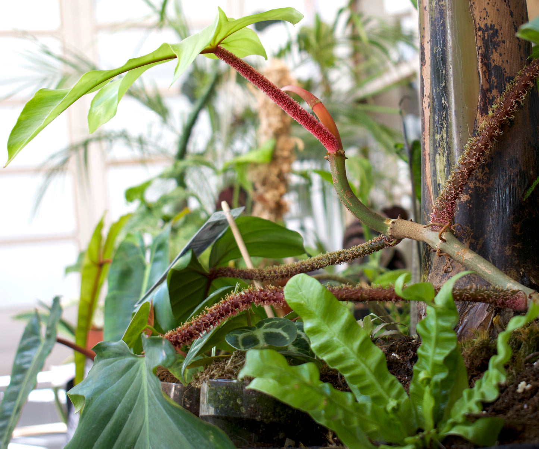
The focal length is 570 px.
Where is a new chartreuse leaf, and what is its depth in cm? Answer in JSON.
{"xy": [133, 70], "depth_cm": 61.7}
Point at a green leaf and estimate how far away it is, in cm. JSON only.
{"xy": [135, 403], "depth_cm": 59.9}
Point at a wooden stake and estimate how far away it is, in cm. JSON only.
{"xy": [242, 249], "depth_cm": 78.1}
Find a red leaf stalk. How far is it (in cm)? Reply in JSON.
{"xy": [340, 293], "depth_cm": 60.9}
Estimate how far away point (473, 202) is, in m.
0.661
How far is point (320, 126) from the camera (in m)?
0.645
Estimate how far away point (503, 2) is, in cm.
66.0
